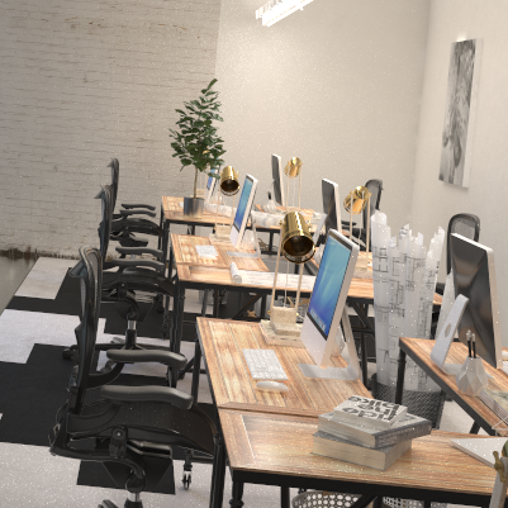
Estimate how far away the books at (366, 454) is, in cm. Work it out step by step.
Edges: (312, 440), (409, 449)
Real size ≈ 26.5 cm
Apparent size = √((409 - 312)² + (449 - 440)²) = 97 px
Focal length ≈ 1120 px
Depth = focal length × real size / apparent size = 1120 × 26.5 / 97 = 306.0 cm
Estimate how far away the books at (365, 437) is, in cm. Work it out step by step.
Edges: (317, 428), (430, 432)
Real size ≈ 30.7 cm
Apparent size = √((430 - 317)² + (432 - 428)²) = 113 px
Depth = focal length × real size / apparent size = 1120 × 30.7 / 113 = 304.3 cm
